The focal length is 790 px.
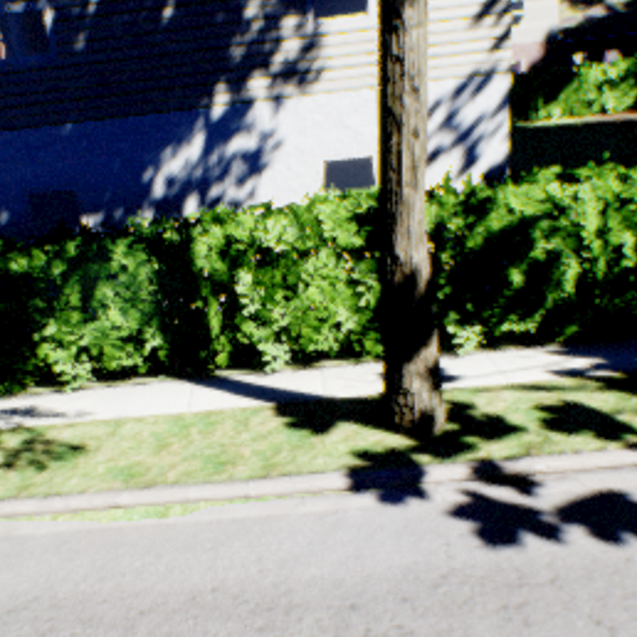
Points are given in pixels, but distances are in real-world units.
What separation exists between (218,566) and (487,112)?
30.7 feet

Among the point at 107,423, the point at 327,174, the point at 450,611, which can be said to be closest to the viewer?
the point at 450,611

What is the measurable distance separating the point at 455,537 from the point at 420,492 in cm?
84

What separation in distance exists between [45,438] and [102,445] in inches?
33.7

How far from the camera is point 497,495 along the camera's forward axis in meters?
7.73

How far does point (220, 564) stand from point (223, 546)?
10.9 inches

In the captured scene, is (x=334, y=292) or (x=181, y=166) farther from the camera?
(x=181, y=166)

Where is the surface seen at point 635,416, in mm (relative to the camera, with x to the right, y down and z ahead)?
(3385, 1119, 8959)

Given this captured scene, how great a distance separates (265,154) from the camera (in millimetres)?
13369

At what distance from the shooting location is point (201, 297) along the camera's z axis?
1096 cm

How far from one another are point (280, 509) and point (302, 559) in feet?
2.94

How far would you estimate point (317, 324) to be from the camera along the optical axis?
10.7 metres

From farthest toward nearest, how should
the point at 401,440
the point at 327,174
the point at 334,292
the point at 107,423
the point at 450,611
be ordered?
the point at 327,174 → the point at 334,292 → the point at 107,423 → the point at 401,440 → the point at 450,611

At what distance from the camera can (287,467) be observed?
8238 mm

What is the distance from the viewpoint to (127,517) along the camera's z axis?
301 inches

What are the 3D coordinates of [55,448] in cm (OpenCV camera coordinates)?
(-315, 157, 903)

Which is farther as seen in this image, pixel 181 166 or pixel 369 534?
pixel 181 166

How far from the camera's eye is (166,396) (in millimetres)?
10390

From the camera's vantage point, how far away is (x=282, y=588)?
21.0ft

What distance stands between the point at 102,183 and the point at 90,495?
687cm

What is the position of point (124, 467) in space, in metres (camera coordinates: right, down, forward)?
(-2.16, 1.68, 8.44)

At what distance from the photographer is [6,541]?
7308mm

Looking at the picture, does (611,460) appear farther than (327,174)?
No
